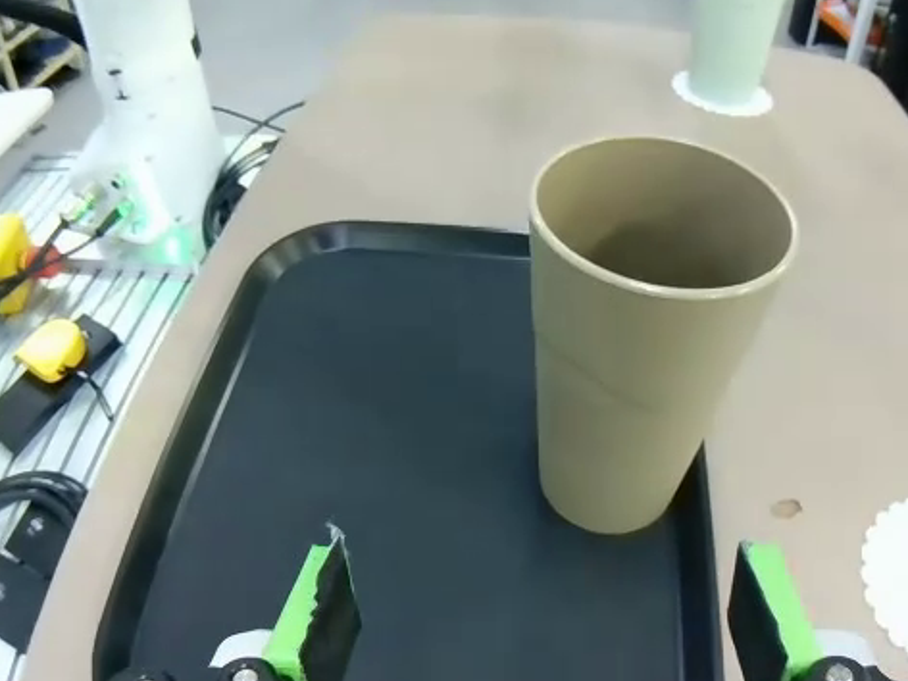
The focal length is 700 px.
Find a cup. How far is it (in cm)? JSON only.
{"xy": [662, 239], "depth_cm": 25.9}
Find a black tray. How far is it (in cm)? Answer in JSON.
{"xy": [537, 653], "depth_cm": 27.2}
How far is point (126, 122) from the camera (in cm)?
56.7
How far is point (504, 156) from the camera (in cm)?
51.4
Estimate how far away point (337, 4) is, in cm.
292.9
